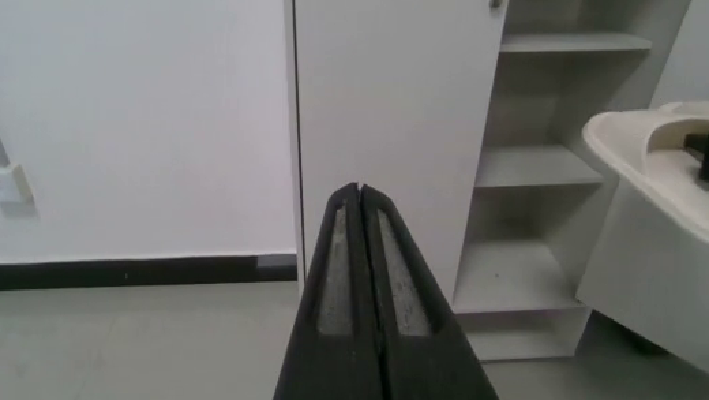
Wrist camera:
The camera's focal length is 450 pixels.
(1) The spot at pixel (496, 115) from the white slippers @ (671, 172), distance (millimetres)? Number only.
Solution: 462
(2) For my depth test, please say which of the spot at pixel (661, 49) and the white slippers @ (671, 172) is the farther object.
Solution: spot at pixel (661, 49)
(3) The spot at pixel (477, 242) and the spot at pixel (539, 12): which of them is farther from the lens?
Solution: spot at pixel (477, 242)
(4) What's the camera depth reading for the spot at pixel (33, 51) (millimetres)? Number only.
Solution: 692
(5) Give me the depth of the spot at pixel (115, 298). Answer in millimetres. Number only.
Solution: 869
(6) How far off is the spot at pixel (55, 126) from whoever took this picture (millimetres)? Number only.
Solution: 744
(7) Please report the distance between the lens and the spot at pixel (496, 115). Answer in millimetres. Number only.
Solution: 832
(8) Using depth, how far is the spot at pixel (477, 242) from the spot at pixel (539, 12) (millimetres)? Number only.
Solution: 411
